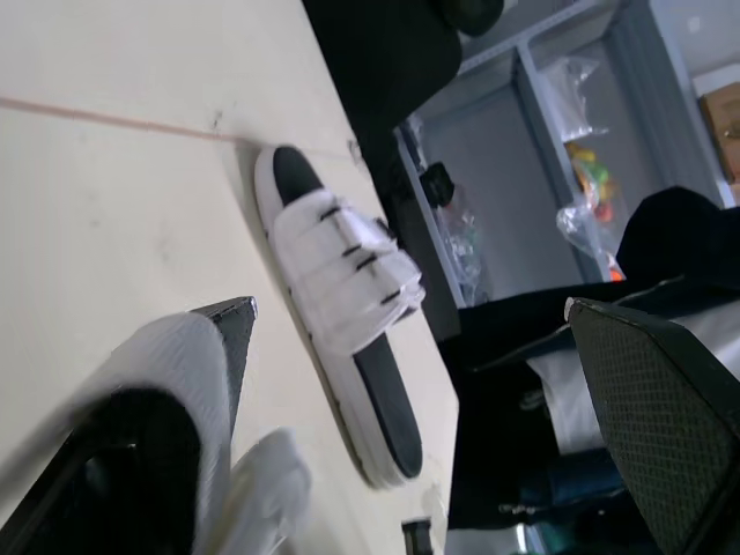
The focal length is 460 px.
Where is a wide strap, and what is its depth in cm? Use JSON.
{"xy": [355, 283], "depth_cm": 29.5}
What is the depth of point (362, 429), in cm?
31.4
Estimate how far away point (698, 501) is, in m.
0.063
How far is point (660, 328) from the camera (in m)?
0.074
